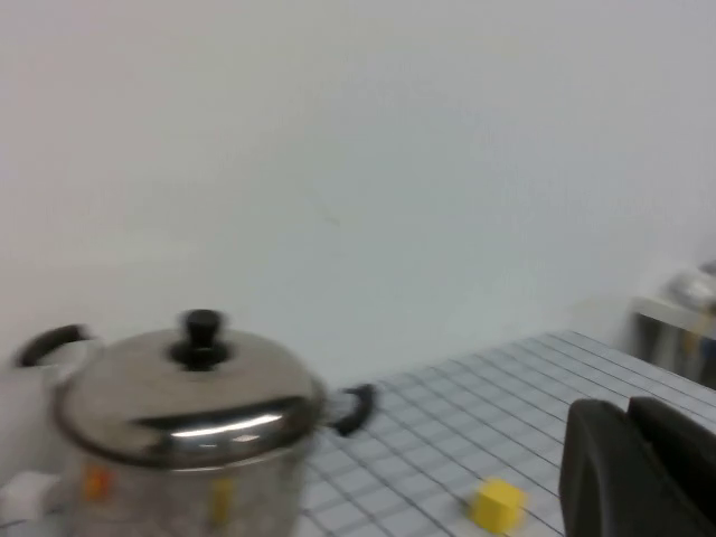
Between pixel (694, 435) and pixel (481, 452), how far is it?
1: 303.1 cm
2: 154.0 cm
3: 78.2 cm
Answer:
3
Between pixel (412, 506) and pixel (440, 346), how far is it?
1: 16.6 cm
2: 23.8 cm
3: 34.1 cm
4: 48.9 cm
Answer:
3
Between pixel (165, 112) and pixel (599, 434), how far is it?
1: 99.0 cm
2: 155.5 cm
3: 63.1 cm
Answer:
3
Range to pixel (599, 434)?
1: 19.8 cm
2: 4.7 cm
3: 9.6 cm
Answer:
3
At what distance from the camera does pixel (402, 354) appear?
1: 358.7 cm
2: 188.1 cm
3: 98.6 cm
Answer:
3
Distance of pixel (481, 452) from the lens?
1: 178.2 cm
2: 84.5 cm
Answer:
2
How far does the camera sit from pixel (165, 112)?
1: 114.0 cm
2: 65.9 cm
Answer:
2
